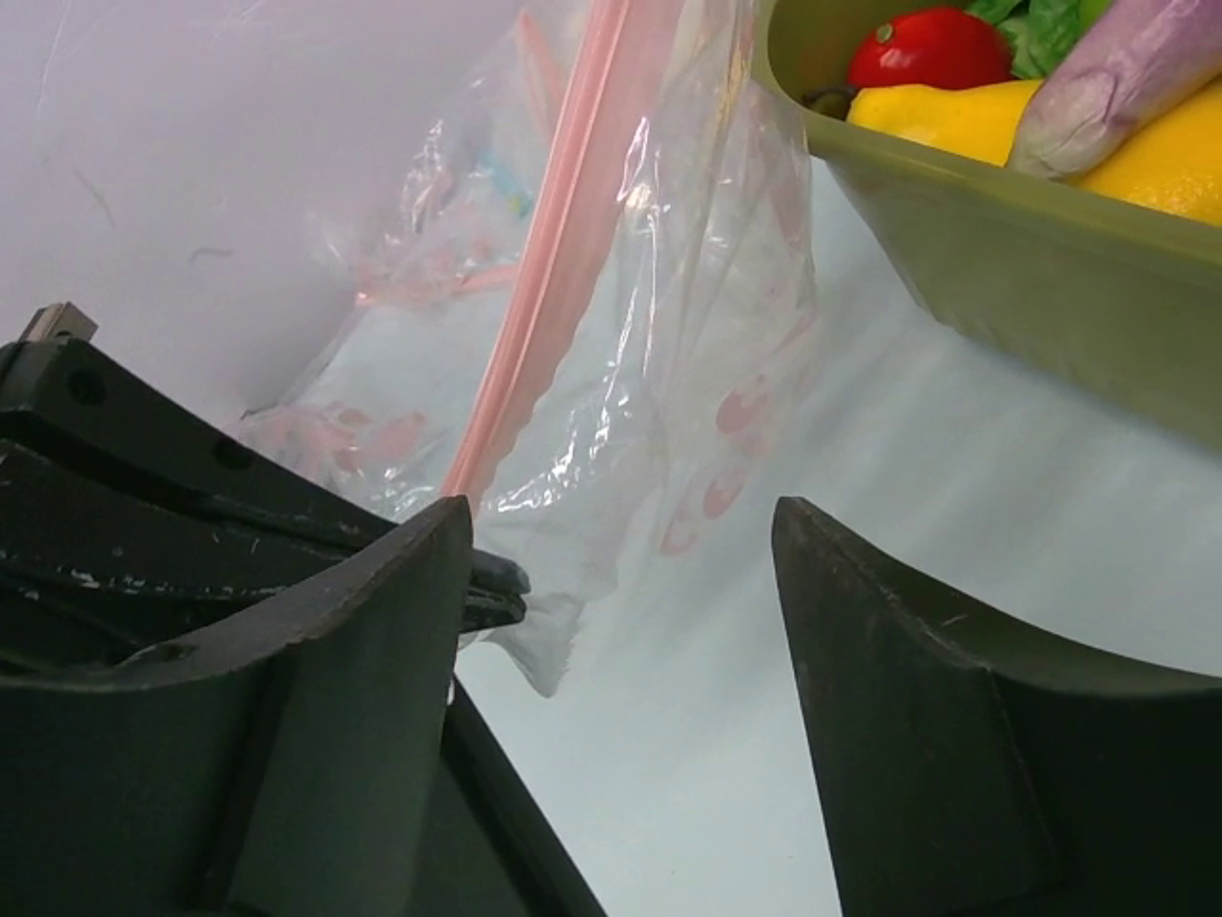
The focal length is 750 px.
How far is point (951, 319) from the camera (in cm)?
34.3
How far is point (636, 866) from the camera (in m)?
0.35
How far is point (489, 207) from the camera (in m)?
0.64
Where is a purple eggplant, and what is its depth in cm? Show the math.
Location: (1152, 52)
Edges: (1081, 38), (1144, 123)
Apparent size = √((1144 − 1081)² + (123 − 38)²) = 106 px
Actual size ≈ 2.7 cm
Depth = focal length × actual size / apparent size = 750 × 2.7 / 106 = 19.1 cm
